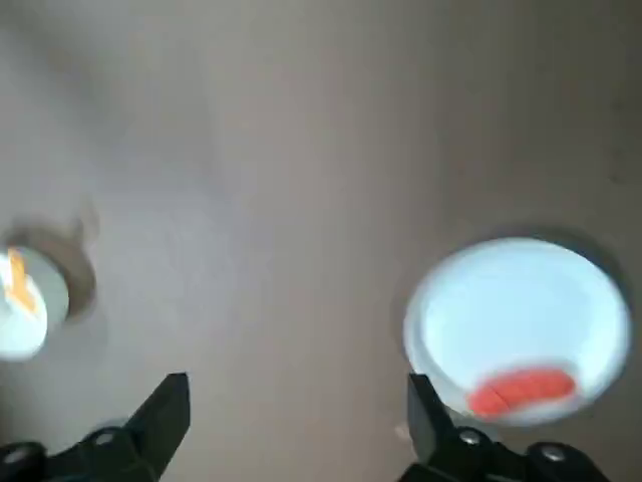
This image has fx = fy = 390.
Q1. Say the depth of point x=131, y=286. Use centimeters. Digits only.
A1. 42.6

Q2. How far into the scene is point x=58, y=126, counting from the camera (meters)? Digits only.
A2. 0.383

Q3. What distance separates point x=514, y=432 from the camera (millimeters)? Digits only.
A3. 401

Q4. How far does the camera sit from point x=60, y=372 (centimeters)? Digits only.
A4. 48.3

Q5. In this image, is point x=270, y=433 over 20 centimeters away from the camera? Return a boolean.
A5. True

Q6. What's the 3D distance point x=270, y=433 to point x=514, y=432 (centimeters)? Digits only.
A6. 26.8

